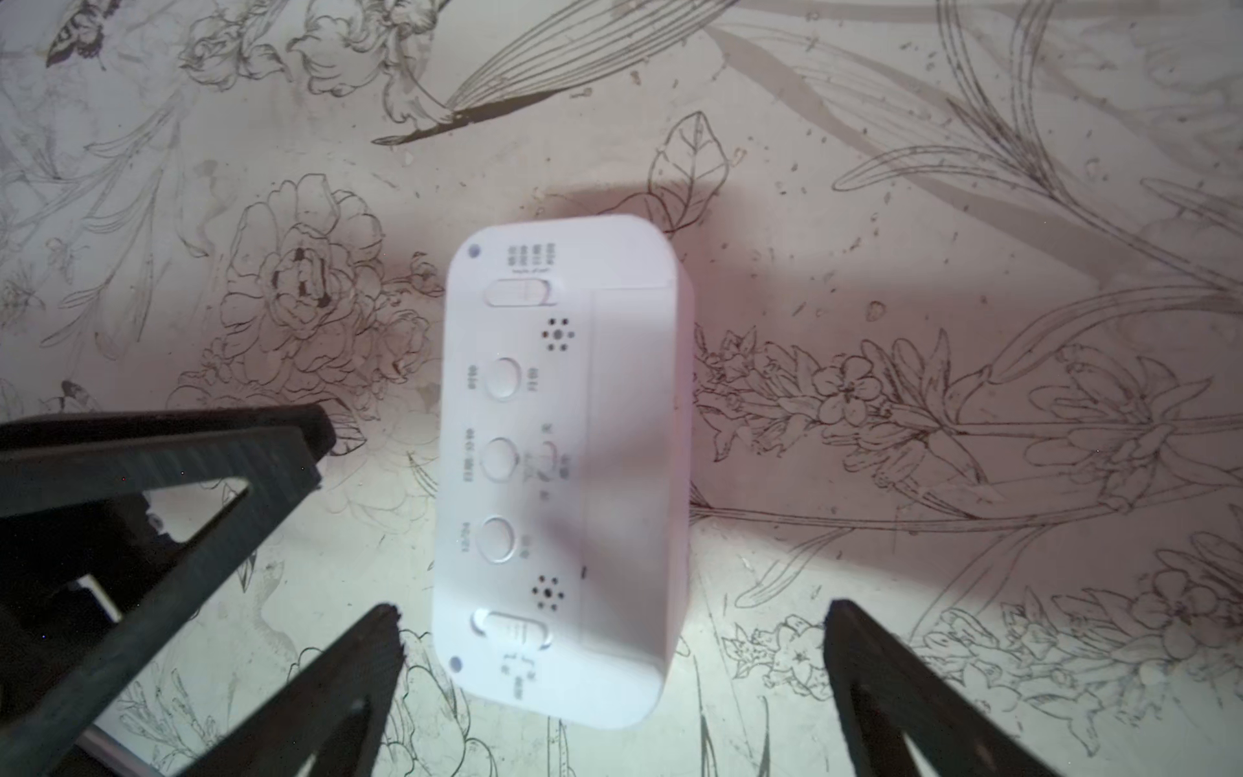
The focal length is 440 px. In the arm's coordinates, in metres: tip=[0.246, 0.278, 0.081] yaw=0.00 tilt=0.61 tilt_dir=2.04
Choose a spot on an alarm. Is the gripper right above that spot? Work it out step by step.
Alarm: pixel (566, 436)
Spot straight below the gripper: (641, 585)
Gap right in the image: about -0.023 m
Gap up in the image: about 0.038 m
Image right, in the arm's axes = (cos(yaw), sin(yaw)) = (cos(0.00), sin(0.00)) = (1.000, 0.000)
Image up, in the arm's axes = (-sin(yaw), cos(yaw)) = (0.000, 1.000)
Move = gap right * image right + gap up * image up = -0.023 * (1.000, 0.000) + 0.038 * (0.000, 1.000) = (-0.023, 0.038) m
New position = tip + move = (0.246, 0.278) + (-0.023, 0.038) = (0.223, 0.316) m
Length of the move = sqrt((-0.023)^2 + 0.038^2) = 0.044 m
Lined up (within 0.02 m)? 0.044 >= 0.02, so no
